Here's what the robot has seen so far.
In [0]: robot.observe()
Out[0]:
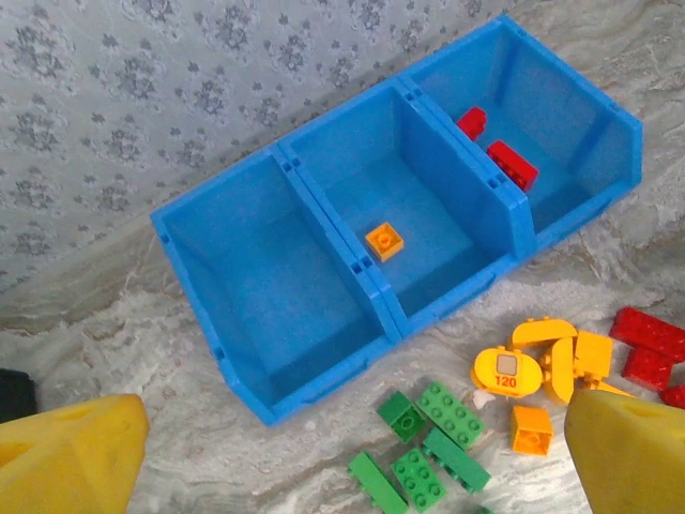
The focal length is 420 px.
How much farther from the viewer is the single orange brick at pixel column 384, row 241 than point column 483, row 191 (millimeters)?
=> Around 86mm.
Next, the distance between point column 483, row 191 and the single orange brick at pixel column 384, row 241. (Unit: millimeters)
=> Around 131mm.
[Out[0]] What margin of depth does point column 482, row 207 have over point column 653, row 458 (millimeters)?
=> Around 360mm.
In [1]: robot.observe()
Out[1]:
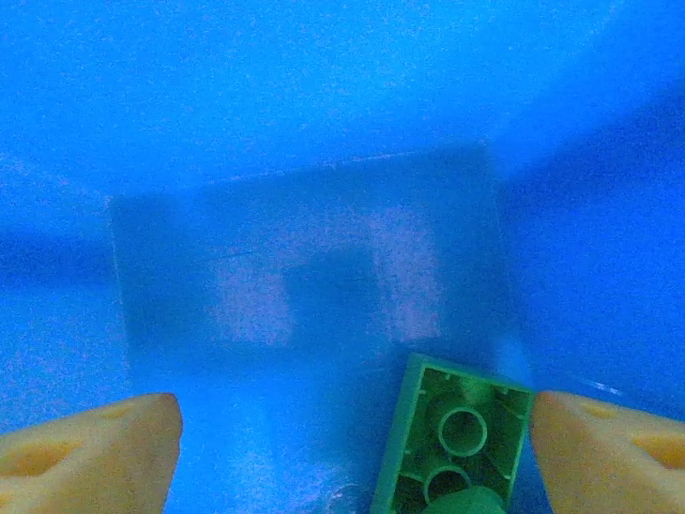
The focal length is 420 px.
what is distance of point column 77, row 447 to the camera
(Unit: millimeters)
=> Around 66mm.
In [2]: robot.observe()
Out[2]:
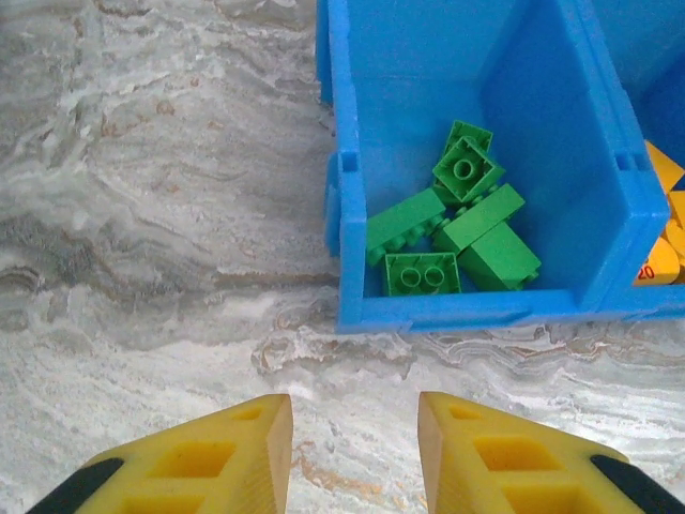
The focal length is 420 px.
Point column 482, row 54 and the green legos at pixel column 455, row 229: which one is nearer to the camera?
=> The green legos at pixel column 455, row 229.
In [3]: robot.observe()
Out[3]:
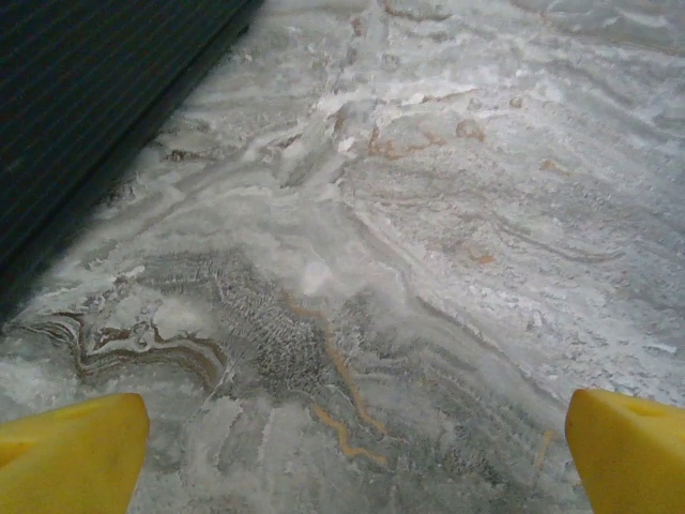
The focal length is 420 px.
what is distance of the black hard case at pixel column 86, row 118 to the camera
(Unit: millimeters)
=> Around 166mm.
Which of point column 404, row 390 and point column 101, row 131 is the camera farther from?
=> Point column 101, row 131.
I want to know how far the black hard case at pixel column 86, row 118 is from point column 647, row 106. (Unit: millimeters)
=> Around 261mm.
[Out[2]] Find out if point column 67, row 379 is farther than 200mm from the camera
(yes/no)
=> Yes.
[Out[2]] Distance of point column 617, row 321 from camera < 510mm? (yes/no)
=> Yes.
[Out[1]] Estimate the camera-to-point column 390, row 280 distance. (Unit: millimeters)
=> Around 135mm.
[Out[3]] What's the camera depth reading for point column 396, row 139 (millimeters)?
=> Around 205mm.
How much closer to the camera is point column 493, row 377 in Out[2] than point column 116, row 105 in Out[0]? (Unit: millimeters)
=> 170mm.
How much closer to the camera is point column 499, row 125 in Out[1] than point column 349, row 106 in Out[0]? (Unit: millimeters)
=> 327mm.
